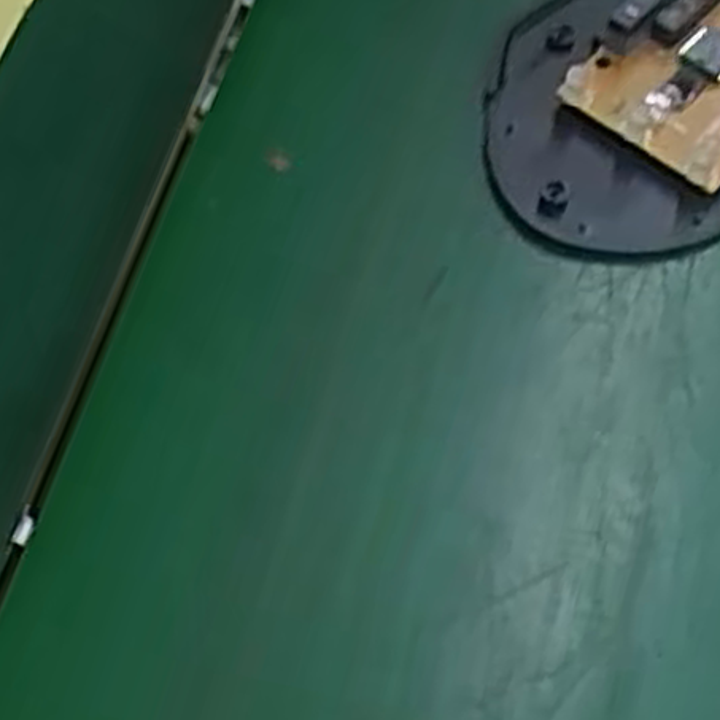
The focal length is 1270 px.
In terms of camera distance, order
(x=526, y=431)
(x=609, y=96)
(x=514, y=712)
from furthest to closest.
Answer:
(x=609, y=96)
(x=526, y=431)
(x=514, y=712)

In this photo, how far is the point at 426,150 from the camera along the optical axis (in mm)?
298

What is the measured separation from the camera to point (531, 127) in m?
0.30

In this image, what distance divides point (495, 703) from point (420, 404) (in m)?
0.06

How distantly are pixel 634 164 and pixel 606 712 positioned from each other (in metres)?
0.12

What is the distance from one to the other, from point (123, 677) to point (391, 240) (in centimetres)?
11.0

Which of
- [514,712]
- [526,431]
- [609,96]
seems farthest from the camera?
[609,96]

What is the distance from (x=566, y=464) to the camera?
253mm

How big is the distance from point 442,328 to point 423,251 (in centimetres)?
2.0

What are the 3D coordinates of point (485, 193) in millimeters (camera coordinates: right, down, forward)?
(28, -38, 289)

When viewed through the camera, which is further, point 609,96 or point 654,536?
point 609,96

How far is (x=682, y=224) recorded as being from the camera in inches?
10.98

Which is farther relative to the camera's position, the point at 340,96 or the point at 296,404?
the point at 340,96

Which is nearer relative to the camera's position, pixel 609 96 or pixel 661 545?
pixel 661 545

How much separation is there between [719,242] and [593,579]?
0.08 meters

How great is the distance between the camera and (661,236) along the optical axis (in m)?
0.28

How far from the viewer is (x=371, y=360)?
267 millimetres

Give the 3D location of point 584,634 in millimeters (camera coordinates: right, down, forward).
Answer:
(43, 52, 237)

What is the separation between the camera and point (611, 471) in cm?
25.3

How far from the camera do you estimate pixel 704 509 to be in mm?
251

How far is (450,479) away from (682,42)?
0.12m

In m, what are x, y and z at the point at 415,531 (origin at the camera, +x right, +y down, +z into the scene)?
(0.011, 0.034, 0.248)

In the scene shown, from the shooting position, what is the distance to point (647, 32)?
11.56 inches
